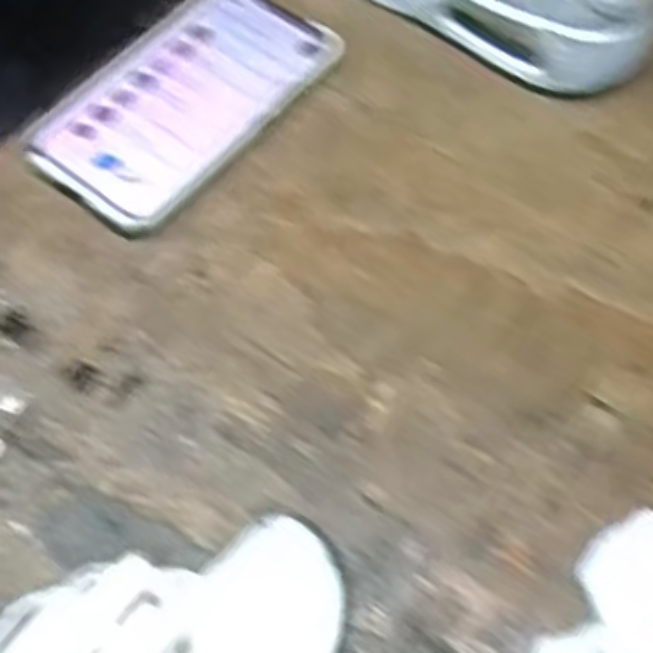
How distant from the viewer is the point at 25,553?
40.7cm

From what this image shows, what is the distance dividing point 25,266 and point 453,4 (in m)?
0.256

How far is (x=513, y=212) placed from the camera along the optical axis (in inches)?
20.21

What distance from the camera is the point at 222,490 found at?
42.8cm

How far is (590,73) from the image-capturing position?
532 millimetres

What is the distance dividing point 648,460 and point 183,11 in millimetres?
320

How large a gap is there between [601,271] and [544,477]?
4.33 inches

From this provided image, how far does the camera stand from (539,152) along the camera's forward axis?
534mm

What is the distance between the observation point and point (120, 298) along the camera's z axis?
0.463 m

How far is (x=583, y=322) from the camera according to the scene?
0.481 m

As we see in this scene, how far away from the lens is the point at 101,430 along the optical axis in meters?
0.435

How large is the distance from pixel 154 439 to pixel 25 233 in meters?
0.122

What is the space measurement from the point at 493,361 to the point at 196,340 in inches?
5.13

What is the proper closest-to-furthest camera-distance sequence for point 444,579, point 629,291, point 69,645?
point 69,645 → point 444,579 → point 629,291

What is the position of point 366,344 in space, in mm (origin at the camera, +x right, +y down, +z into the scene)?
(18, 8, 469)

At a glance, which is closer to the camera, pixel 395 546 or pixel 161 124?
pixel 395 546

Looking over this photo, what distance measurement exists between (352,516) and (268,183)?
170 mm

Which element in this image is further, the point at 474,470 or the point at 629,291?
the point at 629,291

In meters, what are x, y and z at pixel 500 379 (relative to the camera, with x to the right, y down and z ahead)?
(0.075, 0.023, 0.463)

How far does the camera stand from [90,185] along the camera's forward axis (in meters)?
0.485

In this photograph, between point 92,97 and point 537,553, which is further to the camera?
point 92,97

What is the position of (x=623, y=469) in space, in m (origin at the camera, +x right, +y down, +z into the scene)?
(0.122, 0.059, 0.446)

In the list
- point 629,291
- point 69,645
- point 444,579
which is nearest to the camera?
point 69,645
